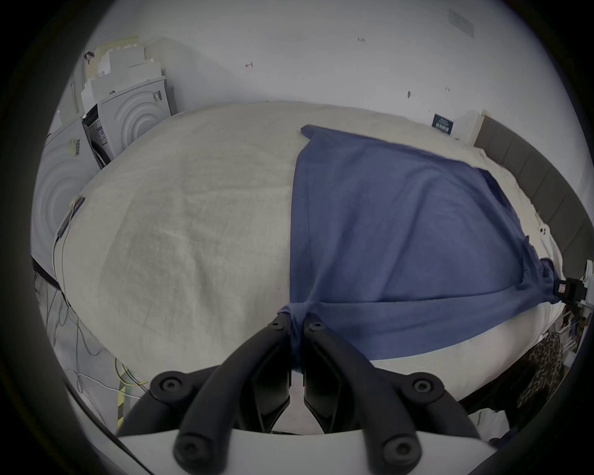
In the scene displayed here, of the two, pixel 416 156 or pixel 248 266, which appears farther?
pixel 416 156

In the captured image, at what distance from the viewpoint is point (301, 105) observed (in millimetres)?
677

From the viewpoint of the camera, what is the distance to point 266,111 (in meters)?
0.54

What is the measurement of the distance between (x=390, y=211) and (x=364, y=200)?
0.119ft

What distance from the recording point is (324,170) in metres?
0.25

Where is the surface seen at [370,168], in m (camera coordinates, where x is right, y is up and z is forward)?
(0.124, 0.117, 0.265)

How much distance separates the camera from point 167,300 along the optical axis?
131mm

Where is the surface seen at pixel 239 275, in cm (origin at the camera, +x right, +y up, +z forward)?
(-5.3, -3.4, 15.3)

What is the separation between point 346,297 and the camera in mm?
139

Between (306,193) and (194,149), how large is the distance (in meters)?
0.32

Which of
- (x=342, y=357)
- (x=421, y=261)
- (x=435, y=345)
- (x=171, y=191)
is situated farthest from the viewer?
(x=171, y=191)

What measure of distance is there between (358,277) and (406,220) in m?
0.11

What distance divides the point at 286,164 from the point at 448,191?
0.31 m

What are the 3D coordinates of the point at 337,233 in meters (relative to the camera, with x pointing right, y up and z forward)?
(0.041, 0.005, 0.177)

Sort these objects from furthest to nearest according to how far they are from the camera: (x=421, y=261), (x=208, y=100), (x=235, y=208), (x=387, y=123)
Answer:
(x=208, y=100)
(x=387, y=123)
(x=235, y=208)
(x=421, y=261)

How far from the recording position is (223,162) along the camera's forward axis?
11.12 inches

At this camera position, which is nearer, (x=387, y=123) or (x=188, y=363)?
(x=188, y=363)

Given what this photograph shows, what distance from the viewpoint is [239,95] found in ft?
2.75

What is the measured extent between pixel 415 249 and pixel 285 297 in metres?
0.15

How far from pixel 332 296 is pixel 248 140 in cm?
36.3

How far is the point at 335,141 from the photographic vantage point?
322 mm

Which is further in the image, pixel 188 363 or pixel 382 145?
pixel 382 145

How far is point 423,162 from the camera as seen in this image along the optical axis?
30.9 cm
